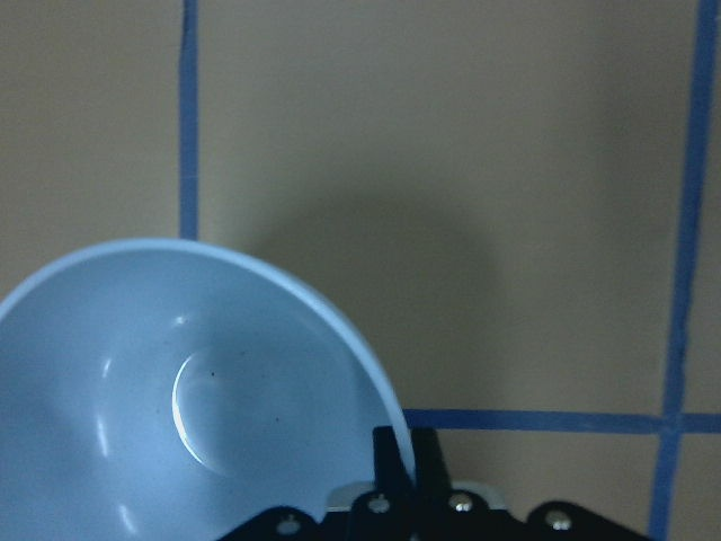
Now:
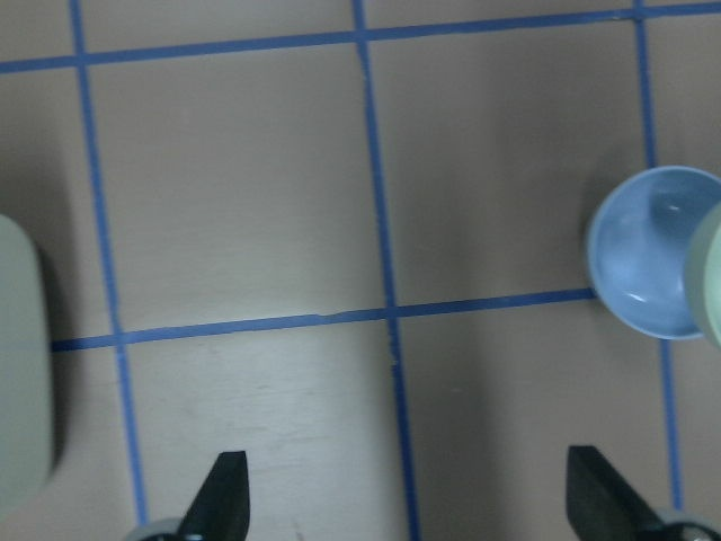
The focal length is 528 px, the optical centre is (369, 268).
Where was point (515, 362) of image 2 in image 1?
out of view
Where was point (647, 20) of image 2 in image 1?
out of view
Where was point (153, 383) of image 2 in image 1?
out of view
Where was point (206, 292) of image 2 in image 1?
out of view
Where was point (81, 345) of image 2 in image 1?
out of view
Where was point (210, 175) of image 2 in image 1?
out of view
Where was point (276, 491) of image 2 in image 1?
out of view
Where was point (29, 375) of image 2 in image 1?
out of view
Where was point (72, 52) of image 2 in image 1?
out of view
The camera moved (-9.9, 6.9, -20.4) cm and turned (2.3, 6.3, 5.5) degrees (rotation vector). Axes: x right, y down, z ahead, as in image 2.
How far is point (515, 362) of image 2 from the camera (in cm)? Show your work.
In image 1: out of view, so can't triangulate
Estimated depth ≈ 47.0 cm
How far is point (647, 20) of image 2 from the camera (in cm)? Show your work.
In image 1: out of view, so can't triangulate
Estimated depth ≈ 44.3 cm
